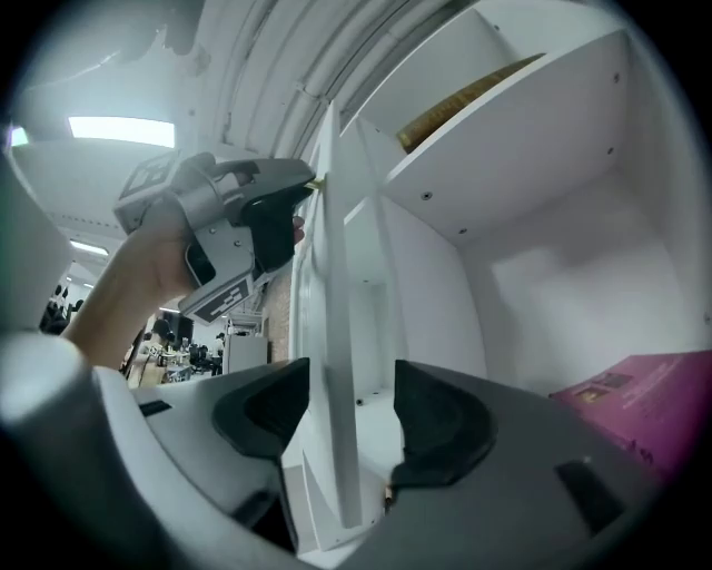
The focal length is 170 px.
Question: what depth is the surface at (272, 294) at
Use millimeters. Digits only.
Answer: 2621

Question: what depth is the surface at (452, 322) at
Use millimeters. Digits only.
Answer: 200

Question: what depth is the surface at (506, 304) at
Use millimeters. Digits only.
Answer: 235

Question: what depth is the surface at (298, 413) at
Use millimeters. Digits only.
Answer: 78

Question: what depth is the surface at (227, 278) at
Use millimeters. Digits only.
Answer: 100

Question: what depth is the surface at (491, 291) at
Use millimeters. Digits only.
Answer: 262

